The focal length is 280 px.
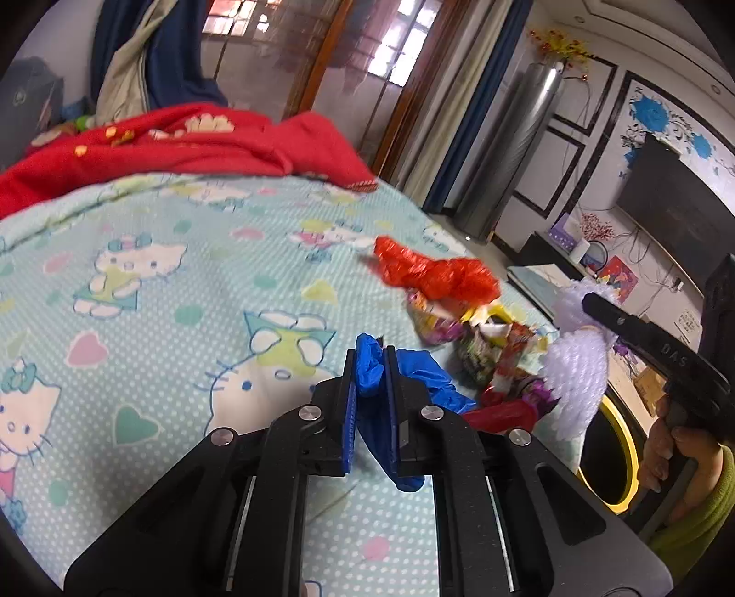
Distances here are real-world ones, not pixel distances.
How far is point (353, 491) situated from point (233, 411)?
0.278ft

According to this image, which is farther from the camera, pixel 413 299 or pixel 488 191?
pixel 488 191

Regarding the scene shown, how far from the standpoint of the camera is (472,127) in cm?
179.3

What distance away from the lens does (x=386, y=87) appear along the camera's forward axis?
1.638 metres

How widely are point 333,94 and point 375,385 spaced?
1952 millimetres

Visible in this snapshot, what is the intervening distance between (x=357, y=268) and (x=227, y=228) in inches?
6.02

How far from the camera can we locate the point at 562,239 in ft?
6.199

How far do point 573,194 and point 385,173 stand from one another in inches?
64.74

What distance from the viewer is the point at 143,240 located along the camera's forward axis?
0.217 m

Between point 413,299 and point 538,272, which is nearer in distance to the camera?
point 413,299

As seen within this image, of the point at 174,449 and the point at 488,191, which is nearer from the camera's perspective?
the point at 174,449

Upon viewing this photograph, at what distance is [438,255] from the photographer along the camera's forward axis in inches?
16.64

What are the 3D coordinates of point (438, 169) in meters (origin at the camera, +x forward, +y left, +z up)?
(1.961, -0.542, 0.934)

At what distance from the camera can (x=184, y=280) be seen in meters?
0.205

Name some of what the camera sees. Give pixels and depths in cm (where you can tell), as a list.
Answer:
- cat-print sheet (184, 294): 19.4 cm
- crumpled blue glove (416, 372)
- red plastic bag (432, 271): 29.9 cm

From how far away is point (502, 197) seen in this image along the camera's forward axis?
2162mm

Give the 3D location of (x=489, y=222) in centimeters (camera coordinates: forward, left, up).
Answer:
(232.5, -110.0, 62.7)

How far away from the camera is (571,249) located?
1807 mm
